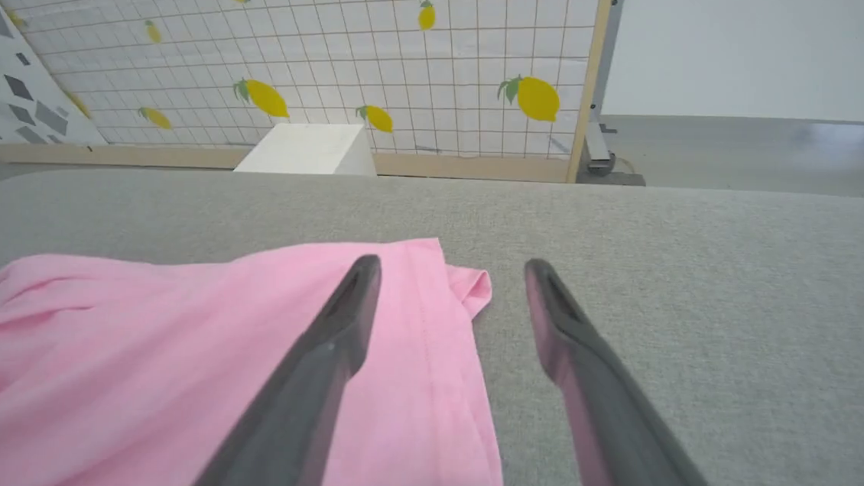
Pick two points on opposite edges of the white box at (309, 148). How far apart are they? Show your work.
True size ~ 25.3 cm
Edge pixels: (254, 147), (370, 150)
Size in pixels = sqrt((370 - 254)**2 + (150 - 147)**2) = 116 px
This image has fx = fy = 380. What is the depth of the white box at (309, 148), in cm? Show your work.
Depth = focal length * true size / size in pixels = 380 * 25.3 / 116 = 82.9 cm
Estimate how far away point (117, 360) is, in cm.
15.5
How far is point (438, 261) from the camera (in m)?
0.193
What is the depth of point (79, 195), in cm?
35.6
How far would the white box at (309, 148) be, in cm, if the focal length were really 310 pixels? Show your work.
Depth = focal length * true size / size in pixels = 310 * 25.3 / 116 = 67.6 cm
